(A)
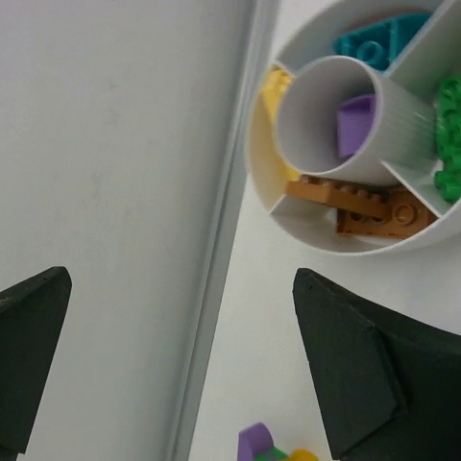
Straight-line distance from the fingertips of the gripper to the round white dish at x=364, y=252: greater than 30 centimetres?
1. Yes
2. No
2
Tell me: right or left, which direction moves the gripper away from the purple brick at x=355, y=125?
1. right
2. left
2
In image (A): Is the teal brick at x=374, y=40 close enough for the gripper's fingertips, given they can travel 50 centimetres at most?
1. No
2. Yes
2
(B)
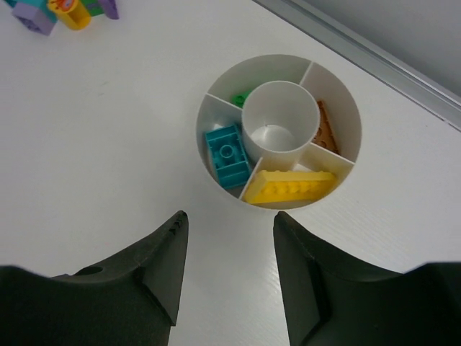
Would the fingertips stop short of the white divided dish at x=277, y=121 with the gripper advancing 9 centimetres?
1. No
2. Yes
2
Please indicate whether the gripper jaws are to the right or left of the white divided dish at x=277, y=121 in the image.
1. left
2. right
1
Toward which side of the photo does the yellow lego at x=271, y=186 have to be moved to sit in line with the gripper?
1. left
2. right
1
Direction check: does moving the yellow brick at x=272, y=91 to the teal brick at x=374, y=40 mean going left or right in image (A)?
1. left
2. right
2
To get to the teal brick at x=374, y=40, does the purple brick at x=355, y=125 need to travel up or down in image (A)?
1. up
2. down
1
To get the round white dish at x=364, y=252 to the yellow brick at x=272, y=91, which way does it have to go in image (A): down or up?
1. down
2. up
2
